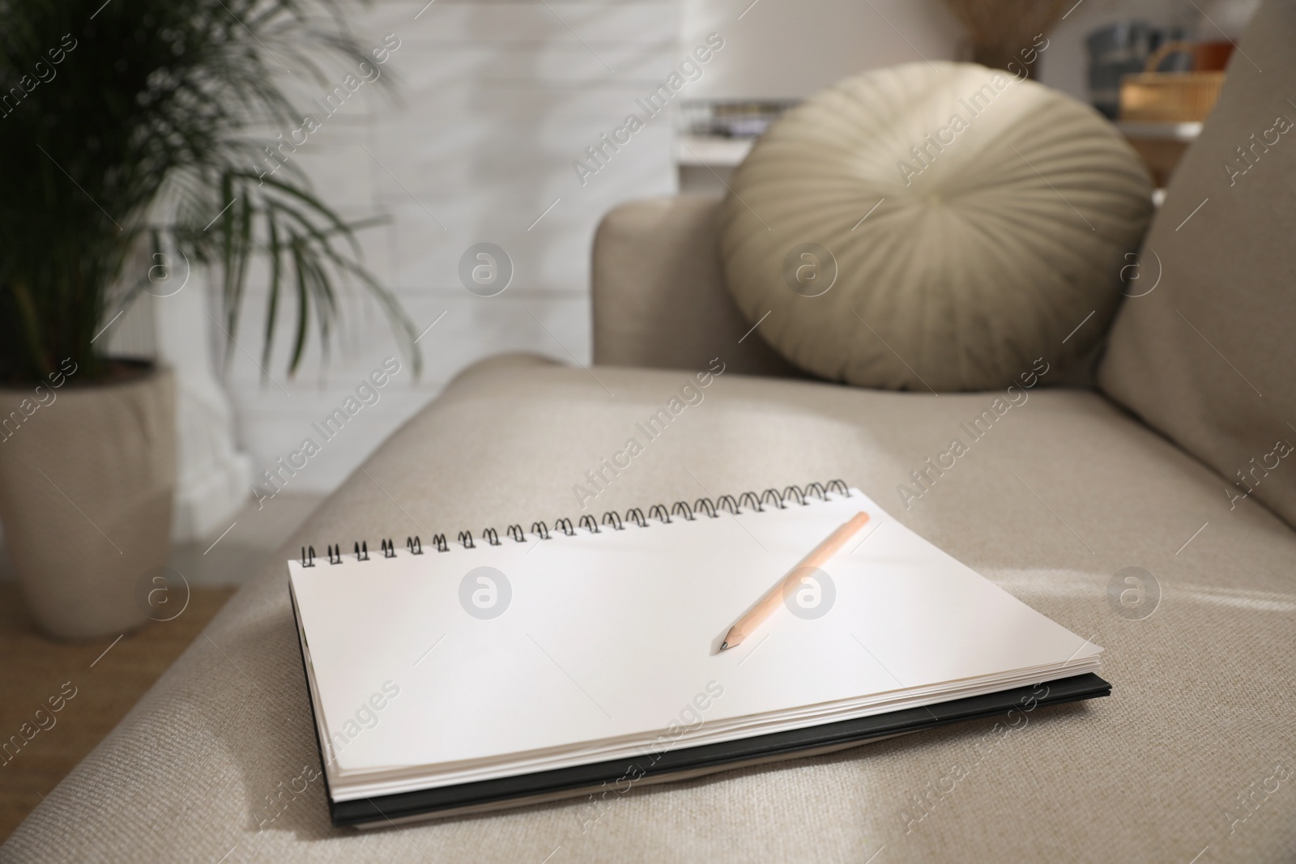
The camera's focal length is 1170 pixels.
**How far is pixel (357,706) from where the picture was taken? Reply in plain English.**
From the viewpoint of this photo, pixel (357,706) is 31.9 cm away.

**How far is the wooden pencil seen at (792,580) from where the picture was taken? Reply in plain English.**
From the viewpoint of this photo, the wooden pencil seen at (792,580) is 37.9 cm away.

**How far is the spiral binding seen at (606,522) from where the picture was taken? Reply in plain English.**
From the viewpoint of this photo, the spiral binding seen at (606,522) is 43.4 cm away.

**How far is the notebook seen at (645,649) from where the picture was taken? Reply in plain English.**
From the viewpoint of this photo, the notebook seen at (645,649) is 34.6 cm away.

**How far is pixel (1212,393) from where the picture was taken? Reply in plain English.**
From the viewpoint of this photo, pixel (1212,393) is 53.6 cm away.

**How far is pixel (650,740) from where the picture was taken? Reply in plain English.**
From the viewpoint of this photo, pixel (650,740) is 31.7 cm away.

